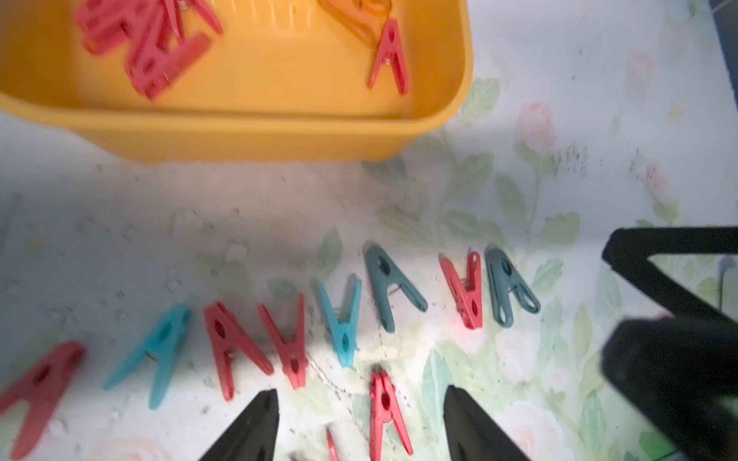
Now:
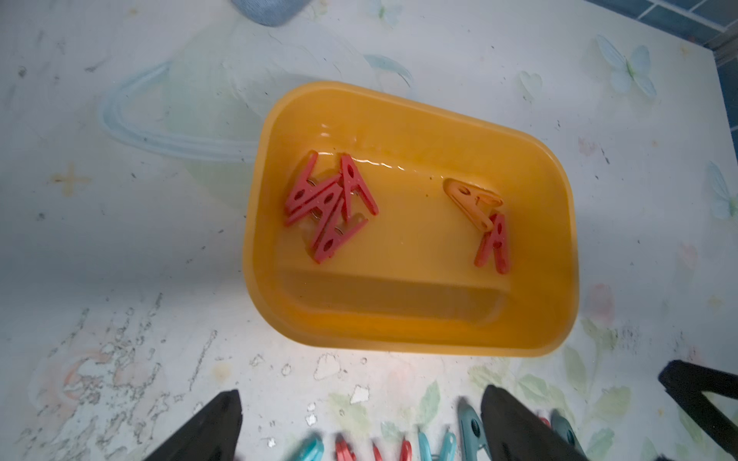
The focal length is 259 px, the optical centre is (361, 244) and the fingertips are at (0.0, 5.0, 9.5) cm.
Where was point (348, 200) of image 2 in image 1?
[171, 10]
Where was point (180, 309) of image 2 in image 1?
out of view
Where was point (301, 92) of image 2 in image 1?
out of view
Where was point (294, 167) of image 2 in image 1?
out of view
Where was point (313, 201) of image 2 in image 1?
[118, 10]
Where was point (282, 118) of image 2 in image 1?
out of view
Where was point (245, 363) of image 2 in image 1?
[69, 229]
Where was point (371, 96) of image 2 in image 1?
out of view
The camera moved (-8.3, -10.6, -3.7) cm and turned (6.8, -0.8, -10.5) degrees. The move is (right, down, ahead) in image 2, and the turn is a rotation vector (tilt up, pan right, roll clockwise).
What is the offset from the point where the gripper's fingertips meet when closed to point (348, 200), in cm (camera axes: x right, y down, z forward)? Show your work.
Same point in image 1: (171, 10)
Lens distortion: small
Corrected for the turn = (171, 10) rotated by (-6.8, 0.8, 10.5) degrees = (233, 36)
Shift in y = 36 − 200 = -164 px
Pixels from centre = 36 − 244 = -208 px
Depth = (focal length × move down − pixels from centre × move ahead) / shift = (259 × (-10.6) − (-208) × (-3.7)) / (-164) = (-2745.4 − 769.6) / (-164) = -3515 / (-164) = 21.4 cm
Right of the camera ≈ -1.1 cm
Down from the camera ≈ -3.4 cm
Offset = (right, down, depth) − fingertips = (-1.1, -3.4, 21.4) − (0.0, 5.0, 9.5) = (-1.1, -8.4, 11.9) cm
Between the fingers? no
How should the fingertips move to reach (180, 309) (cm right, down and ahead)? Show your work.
Same point in image 1: out of view, so can't triangulate
Depth ≈ 19.3 cm
Right of the camera ≈ -13.5 cm
Down from the camera ≈ 4.5 cm
Offset = (right, down, depth) − fingertips = (-13.5, 4.5, 19.3) − (0.0, 5.0, 9.5) = (-13.5, -0.5, 9.8) cm
Between the fingers? no
